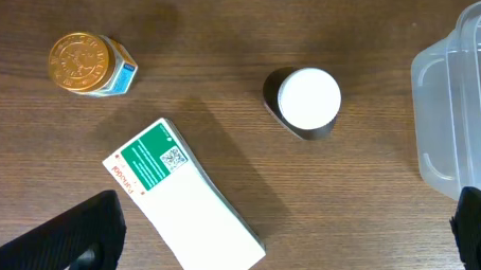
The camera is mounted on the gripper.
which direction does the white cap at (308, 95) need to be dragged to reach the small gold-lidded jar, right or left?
Left
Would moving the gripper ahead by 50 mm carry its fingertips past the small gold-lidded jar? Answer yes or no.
No
